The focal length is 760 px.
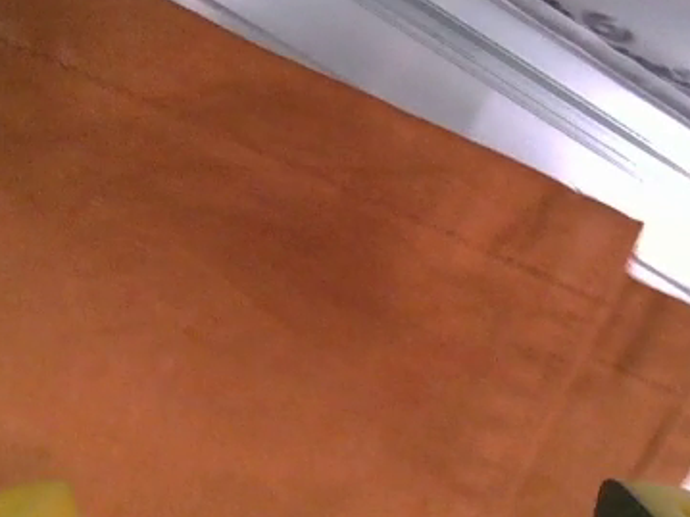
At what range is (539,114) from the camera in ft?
0.597

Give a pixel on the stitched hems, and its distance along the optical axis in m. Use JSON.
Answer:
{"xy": [567, 302], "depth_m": 0.163}

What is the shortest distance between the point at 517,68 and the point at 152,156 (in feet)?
0.292

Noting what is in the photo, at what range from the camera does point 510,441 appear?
0.167 metres

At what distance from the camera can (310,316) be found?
0.520 ft

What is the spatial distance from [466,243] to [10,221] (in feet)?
0.305

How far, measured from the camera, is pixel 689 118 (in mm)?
187

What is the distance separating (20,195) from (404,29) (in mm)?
93

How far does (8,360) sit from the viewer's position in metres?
0.157

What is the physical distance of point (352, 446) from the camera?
0.541 ft

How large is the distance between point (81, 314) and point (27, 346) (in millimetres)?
13

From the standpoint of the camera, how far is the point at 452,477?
16.8 centimetres

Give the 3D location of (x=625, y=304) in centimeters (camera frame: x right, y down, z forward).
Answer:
(6.0, 1.0, 16.3)

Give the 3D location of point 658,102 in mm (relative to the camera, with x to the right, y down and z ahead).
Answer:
(77, -38, 186)

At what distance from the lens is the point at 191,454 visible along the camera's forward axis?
16.3 centimetres
